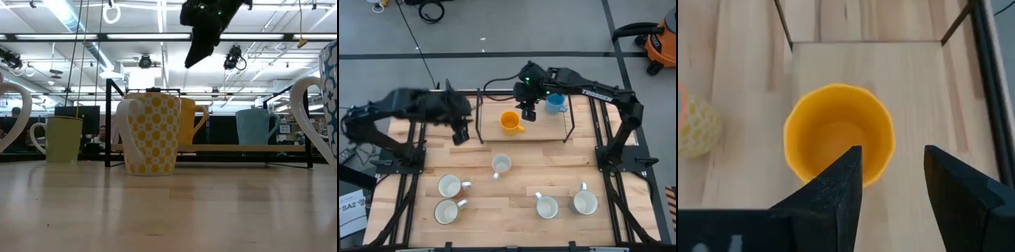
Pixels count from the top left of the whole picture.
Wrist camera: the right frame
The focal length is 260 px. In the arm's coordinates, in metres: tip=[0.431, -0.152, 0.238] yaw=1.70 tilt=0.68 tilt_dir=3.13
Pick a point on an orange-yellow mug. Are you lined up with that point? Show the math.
Orange-yellow mug: at (838, 136)
Where the gripper would land if lowered vertically: (859, 182)
Error right in the picture: about -0.029 m
Error up in the picture: about 0.049 m
Picture right, in the arm's axes = (cos(yaw), sin(yaw)) = (cos(1.70), sin(1.70)) = (-0.129, 0.992)
Picture up, in the arm's axes = (-sin(yaw), cos(yaw)) = (-0.992, -0.129)
Move = error right * picture right + error up * picture up = -0.029 * (-0.129, 0.992) + 0.049 * (-0.992, -0.129) = (-0.045, -0.035) m
Goal = tip + move = (0.431, -0.152) + (-0.045, -0.035) = (0.386, -0.187) m
Length of the move = sqrt((-0.045)^2 + (-0.035)^2) = 0.057 m
Lined up (within 0.02 m)? 0.057 >= 0.02, so no
